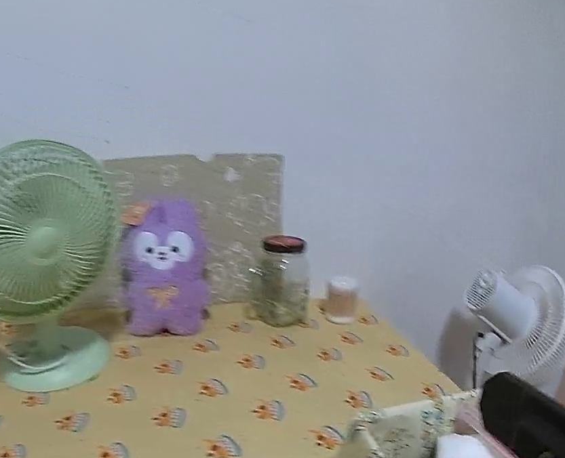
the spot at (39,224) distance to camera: 15.3 inches
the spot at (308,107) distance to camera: 29.7 inches
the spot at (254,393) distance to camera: 19.3 inches
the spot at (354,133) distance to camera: 31.1 inches
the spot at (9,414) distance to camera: 15.4 inches
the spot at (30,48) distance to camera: 22.7 inches
